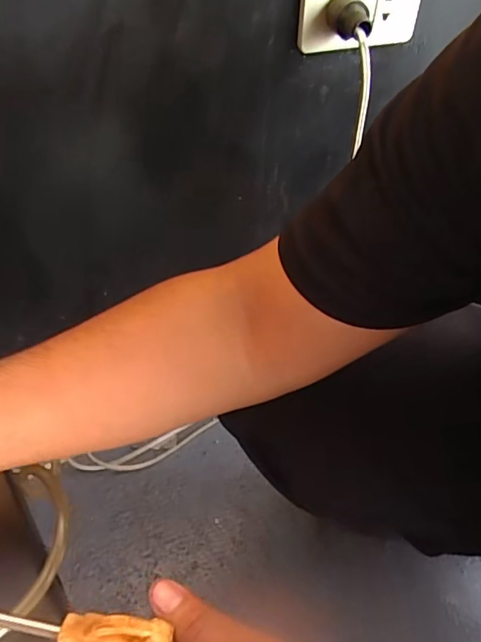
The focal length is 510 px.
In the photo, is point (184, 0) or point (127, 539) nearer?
point (184, 0)

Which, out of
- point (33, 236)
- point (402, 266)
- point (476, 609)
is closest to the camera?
point (402, 266)

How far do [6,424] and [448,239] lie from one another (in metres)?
0.27

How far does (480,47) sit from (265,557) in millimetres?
631

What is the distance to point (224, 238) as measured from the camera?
1.976ft

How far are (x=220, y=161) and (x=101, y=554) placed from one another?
50.3 centimetres

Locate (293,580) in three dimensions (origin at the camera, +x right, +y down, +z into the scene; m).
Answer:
(0.067, 0.323, 0.659)

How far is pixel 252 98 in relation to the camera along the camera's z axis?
0.48 meters

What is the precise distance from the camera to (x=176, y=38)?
427mm

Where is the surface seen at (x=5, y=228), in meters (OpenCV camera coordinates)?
(-0.239, -0.095, 0.524)

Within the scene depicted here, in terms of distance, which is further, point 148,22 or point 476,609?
point 476,609

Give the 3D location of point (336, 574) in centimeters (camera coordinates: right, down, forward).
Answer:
(12.2, 31.8, 66.1)

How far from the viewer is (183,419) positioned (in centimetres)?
34.1

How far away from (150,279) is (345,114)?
0.29 meters

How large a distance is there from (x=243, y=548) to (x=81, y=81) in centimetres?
57.3

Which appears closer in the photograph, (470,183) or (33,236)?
(470,183)

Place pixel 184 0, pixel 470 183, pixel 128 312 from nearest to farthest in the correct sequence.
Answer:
pixel 470 183 < pixel 128 312 < pixel 184 0

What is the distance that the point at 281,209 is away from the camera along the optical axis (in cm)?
59.8

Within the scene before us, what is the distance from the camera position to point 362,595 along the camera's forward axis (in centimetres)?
64.6

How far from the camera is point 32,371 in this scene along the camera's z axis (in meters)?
0.31

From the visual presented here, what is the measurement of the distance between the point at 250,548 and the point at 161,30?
603 millimetres

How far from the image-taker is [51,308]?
609 millimetres

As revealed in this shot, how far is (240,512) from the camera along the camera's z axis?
70.6 cm
